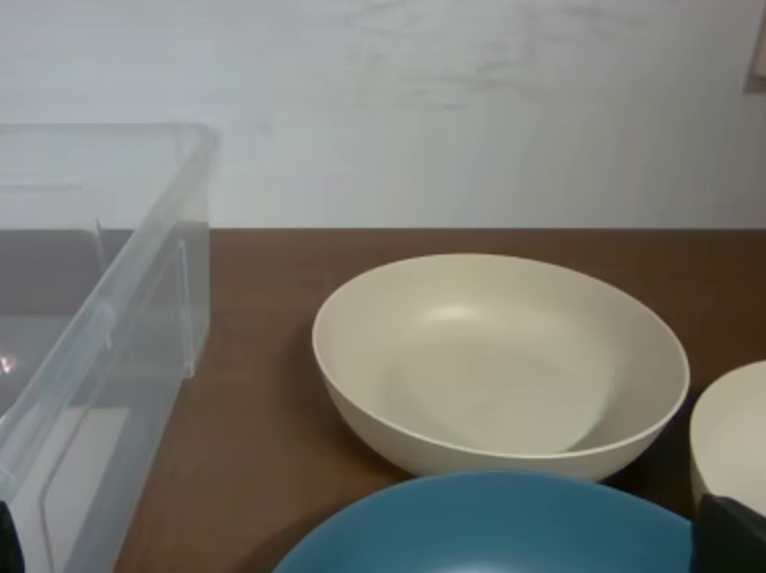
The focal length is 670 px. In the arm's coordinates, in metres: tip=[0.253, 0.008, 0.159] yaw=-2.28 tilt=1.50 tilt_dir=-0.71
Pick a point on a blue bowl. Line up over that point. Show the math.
Blue bowl: pixel (506, 569)
Spot straight below the gripper: below the image
Error right in the image ≈ 0.070 m
Error up in the image ≈ 0.122 m
Image right, in the arm's axes = (cos(yaw), sin(yaw)) = (cos(-2.28), sin(-2.28)) = (-0.651, -0.759)
Image up, in the arm's axes = (-sin(yaw), cos(yaw)) = (0.759, -0.651)
Move = error right × image right + error up × image up = 0.070 × (-0.651, -0.759) + 0.122 × (0.759, -0.651) = (0.047, -0.133) m
Goal = tip + move = (0.253, 0.008) + (0.047, -0.133) = (0.300, -0.125) m
Distance to move = √(0.047² + (-0.133)²) = 0.141 m
Lined up before the move (within 0.02 m)? 0.141 ≥ 0.02, so no
